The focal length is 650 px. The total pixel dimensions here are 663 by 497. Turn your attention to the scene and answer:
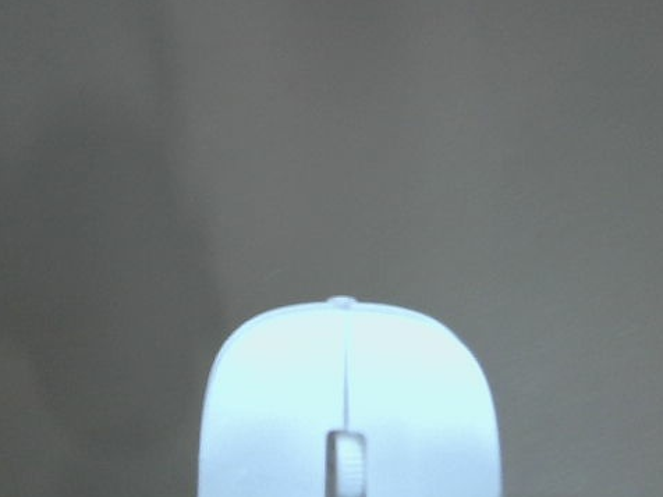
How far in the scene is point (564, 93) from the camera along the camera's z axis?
0.25 m

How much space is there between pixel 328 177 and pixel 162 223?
65 millimetres

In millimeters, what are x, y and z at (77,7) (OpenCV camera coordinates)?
(-91, -86, 222)

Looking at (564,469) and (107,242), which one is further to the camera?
(564,469)

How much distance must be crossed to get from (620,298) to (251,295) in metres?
0.15

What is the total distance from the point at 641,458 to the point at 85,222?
0.794 ft

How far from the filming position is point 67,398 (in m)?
0.24

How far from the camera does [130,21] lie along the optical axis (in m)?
0.23

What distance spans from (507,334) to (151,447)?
146 mm

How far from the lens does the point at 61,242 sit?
233 millimetres

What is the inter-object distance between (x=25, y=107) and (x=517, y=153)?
18.4cm

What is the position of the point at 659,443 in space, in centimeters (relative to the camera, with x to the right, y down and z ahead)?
(13.4, 8.0, 27.9)

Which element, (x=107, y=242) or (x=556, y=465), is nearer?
(x=107, y=242)

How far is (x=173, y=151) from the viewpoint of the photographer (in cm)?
23.4

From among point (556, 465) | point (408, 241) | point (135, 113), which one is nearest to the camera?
point (135, 113)

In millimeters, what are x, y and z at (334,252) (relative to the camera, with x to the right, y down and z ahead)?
(1, 2, 248)

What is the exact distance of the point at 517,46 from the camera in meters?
0.25

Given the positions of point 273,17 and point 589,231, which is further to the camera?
point 589,231

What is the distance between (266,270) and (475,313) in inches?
3.31

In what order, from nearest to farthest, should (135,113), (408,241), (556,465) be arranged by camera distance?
1. (135,113)
2. (408,241)
3. (556,465)

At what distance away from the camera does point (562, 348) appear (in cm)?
26.7

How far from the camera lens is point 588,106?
255 millimetres

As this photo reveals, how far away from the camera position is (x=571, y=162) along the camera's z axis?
10.12 inches
